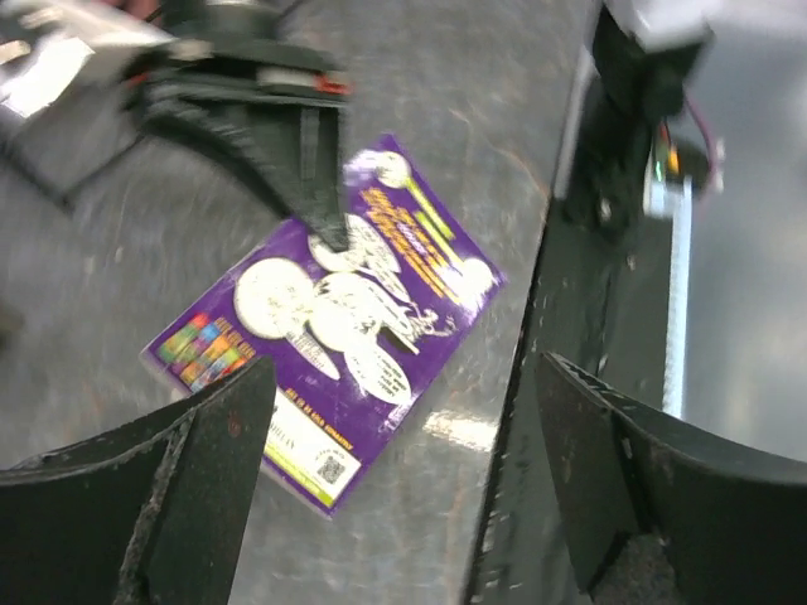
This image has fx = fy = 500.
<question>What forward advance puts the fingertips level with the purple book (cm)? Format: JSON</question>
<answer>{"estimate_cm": 9.1}</answer>
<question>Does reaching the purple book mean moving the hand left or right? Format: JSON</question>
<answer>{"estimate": "left"}</answer>
